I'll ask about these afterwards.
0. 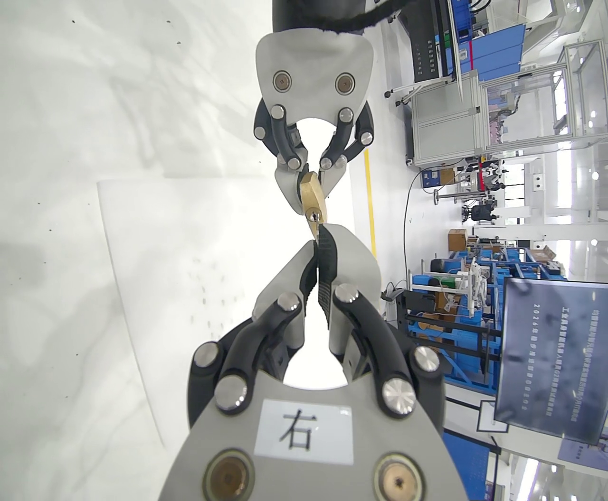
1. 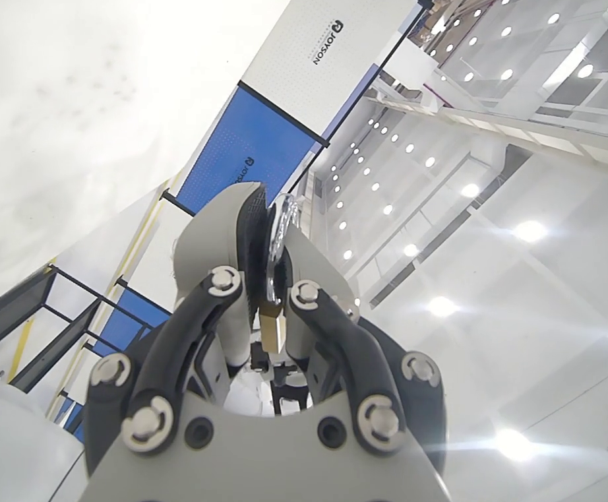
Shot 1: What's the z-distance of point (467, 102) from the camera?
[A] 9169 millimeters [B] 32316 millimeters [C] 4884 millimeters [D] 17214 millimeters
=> [A] 9169 millimeters
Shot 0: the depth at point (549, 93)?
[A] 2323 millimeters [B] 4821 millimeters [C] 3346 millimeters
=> [A] 2323 millimeters
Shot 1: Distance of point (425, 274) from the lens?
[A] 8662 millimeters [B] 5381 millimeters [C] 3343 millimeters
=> [A] 8662 millimeters
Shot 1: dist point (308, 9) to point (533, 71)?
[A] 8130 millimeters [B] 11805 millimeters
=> [A] 8130 millimeters
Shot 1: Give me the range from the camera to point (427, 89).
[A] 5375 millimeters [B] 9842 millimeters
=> [B] 9842 millimeters
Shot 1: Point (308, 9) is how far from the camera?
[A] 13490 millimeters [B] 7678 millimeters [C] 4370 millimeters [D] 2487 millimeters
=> [D] 2487 millimeters
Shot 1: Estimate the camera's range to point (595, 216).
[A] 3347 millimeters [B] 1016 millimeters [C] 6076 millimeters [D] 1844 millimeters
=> [C] 6076 millimeters
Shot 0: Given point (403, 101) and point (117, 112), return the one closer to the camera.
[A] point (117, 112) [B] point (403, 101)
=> [A] point (117, 112)
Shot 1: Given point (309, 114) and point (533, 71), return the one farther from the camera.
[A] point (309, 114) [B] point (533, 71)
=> [B] point (533, 71)
